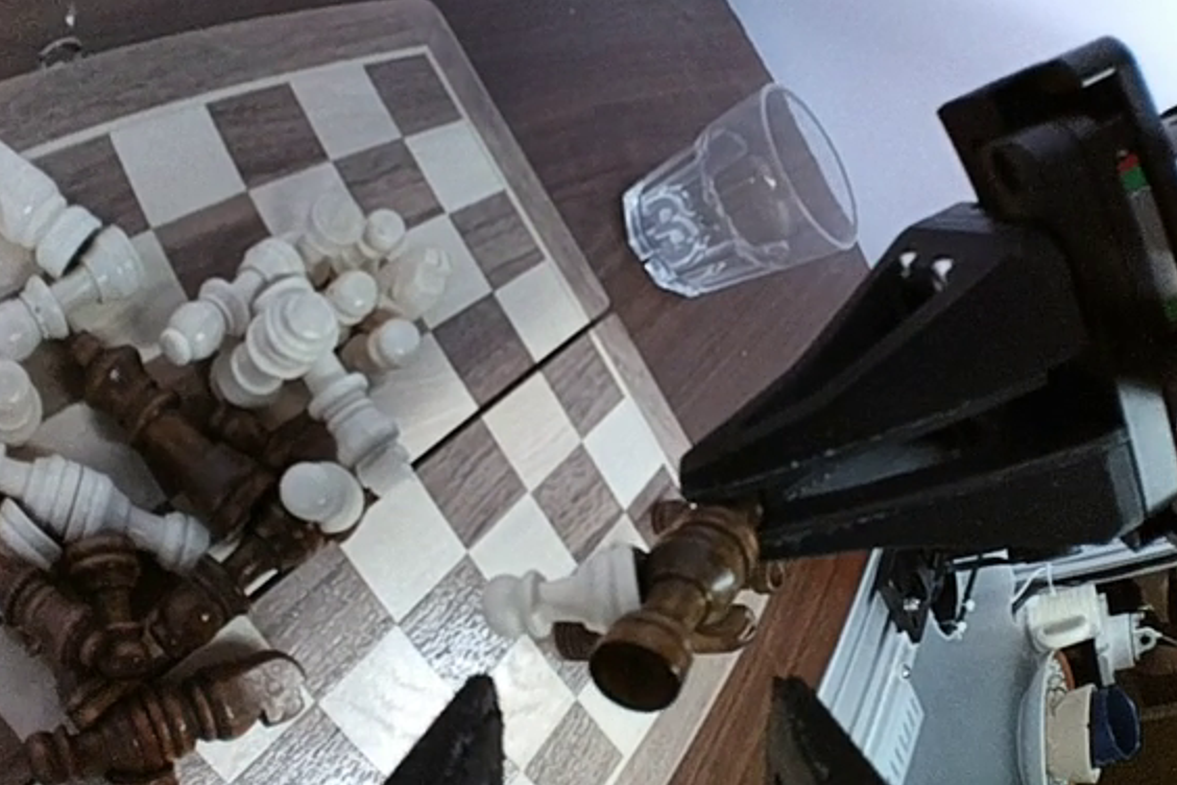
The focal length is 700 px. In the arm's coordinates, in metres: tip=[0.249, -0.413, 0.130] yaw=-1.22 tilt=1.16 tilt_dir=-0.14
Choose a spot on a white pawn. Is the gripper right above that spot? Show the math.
White pawn: at (535, 602)
Where the gripper would land: (638, 711)
Offset right in the picture ~ -0.003 m
Offset up in the picture ~ 0.018 m
Picture right, in the arm's axes = (cos(yaw), sin(yaw)) = (cos(-1.22), sin(-1.22)) = (0.344, -0.939)
Picture up, in the arm's axes = (-sin(yaw), cos(yaw)) = (0.939, 0.344)
Move = offset right * picture right + offset up * picture up = -0.003 * (0.344, -0.939) + 0.018 * (0.939, 0.344) = (0.016, 0.009) m
Goal = tip + move = (0.249, -0.413) + (0.016, 0.009) = (0.265, -0.404) m
Distance to move = sqrt(0.016**2 + 0.009**2) = 0.018 m
Lined up (within 0.02 m)? 0.018 < 0.02, so yes
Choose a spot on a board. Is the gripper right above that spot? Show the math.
Board: at (201, 143)
Where the gripper would land: (638, 711)
Offset right in the picture ~ -0.078 m
Offset up in the picture ~ 0.127 m
Picture right, in the arm's axes = (cos(yaw), sin(yaw)) = (cos(-1.22), sin(-1.22)) = (0.344, -0.939)
Picture up, in the arm's axes = (-sin(yaw), cos(yaw)) = (0.939, 0.344)
Move = offset right * picture right + offset up * picture up = -0.078 * (0.344, -0.939) + 0.127 * (0.939, 0.344) = (0.092, 0.117) m
Goal = tip + move = (0.249, -0.413) + (0.092, 0.117) = (0.341, -0.296) m
Distance to move = sqrt(0.092**2 + 0.117**2) = 0.149 m
Lined up (within 0.02 m)? 0.149 >= 0.02, so no
